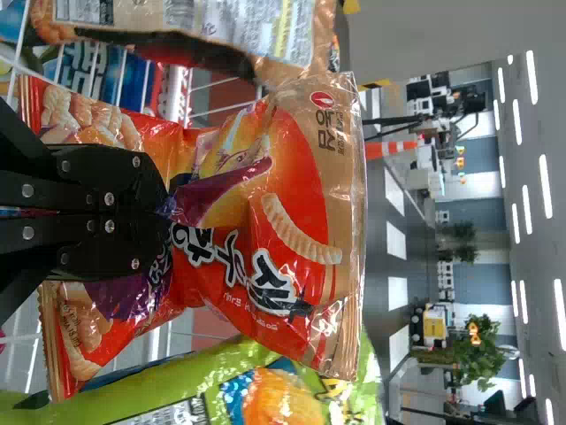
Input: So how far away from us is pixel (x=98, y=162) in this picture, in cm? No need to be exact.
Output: approx. 13 cm
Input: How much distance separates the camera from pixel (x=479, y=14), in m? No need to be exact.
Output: approx. 1.54 m
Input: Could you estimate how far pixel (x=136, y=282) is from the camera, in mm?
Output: approx. 160 mm
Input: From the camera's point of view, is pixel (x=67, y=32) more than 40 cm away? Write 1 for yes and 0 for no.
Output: 0
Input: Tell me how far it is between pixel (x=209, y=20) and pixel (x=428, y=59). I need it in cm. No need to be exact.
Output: approx. 190 cm
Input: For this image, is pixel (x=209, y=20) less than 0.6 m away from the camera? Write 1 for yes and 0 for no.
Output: 1
